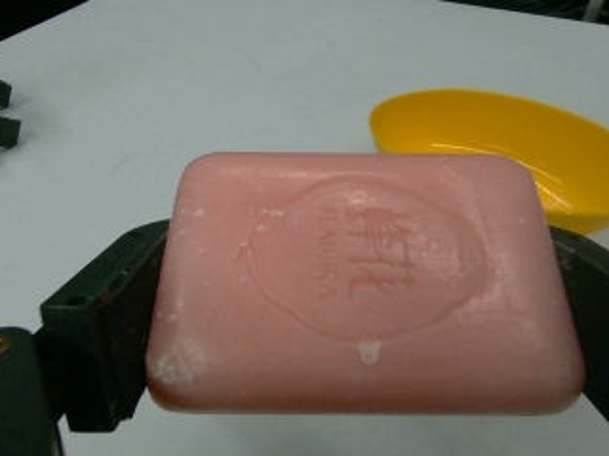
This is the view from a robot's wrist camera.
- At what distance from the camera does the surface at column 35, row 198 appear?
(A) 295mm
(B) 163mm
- (A) 295mm
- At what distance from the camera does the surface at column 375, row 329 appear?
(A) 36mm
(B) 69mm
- (B) 69mm
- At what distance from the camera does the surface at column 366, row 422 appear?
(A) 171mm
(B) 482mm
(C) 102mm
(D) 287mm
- (A) 171mm
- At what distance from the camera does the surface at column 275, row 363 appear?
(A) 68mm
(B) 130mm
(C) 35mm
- (A) 68mm
